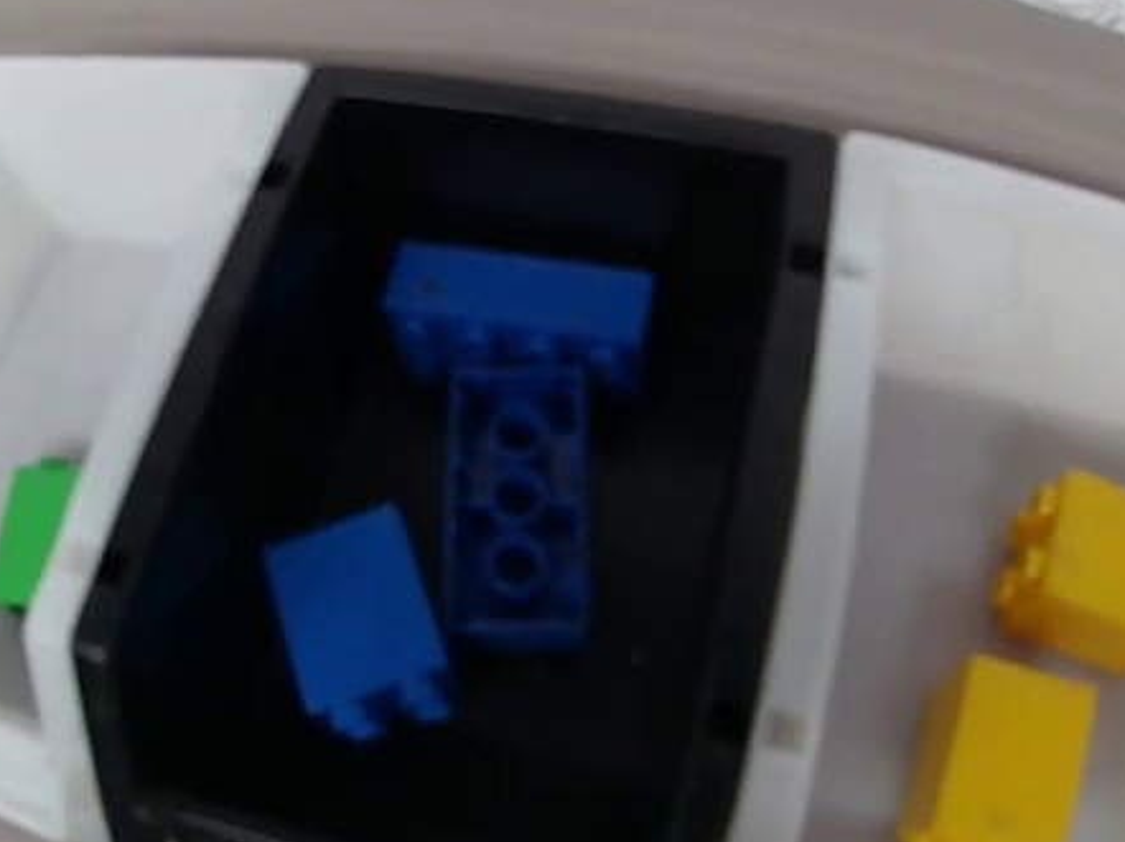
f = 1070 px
Question: Suppose the robot spins its wrist half a turn around the camera's viewing axis. Would the blue brick at x=512, y=418 then appear left or right of the yellow lego at x=1100, y=581?
Answer: Right

Question: Horizontally speaking, is the yellow lego at x=1100, y=581 between the blue brick at x=512, y=418 and the left edge of the image?
Answer: No

